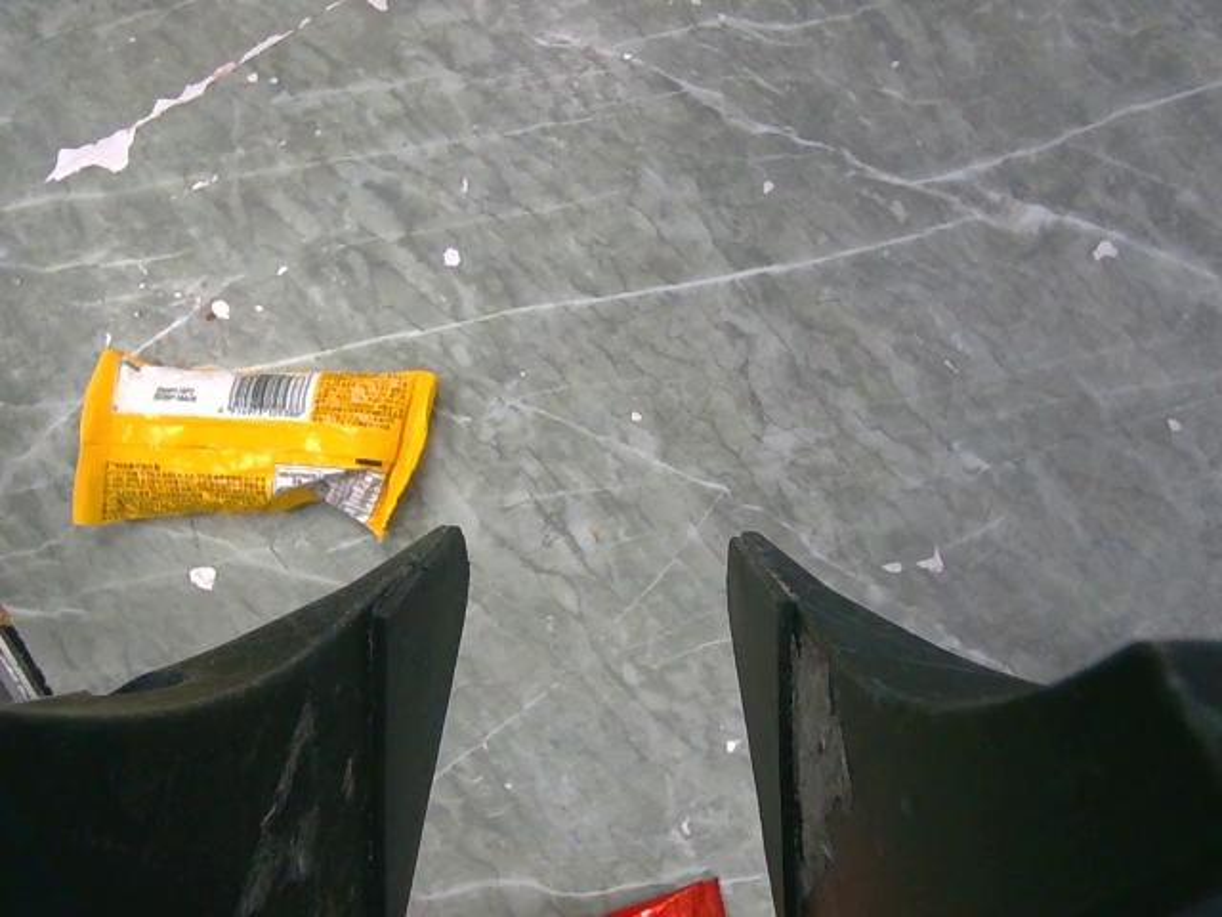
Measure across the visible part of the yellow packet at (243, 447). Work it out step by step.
Actual span ~ 12.6 cm
Edge pixels: (81, 436), (419, 459)
Apparent span = sqrt((419 - 81)**2 + (459 - 436)**2) = 339 px
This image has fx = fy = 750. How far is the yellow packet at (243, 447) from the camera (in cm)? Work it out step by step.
Distance = focal length * actual span / apparent span = 750 * 12.6 / 339 = 27.9 cm
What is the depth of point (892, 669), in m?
0.08
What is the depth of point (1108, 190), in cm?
30.7
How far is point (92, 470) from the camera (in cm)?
27.8
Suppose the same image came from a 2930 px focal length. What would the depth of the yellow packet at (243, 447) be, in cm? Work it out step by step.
Distance = focal length * actual span / apparent span = 2930 * 12.6 / 339 = 108.9 cm
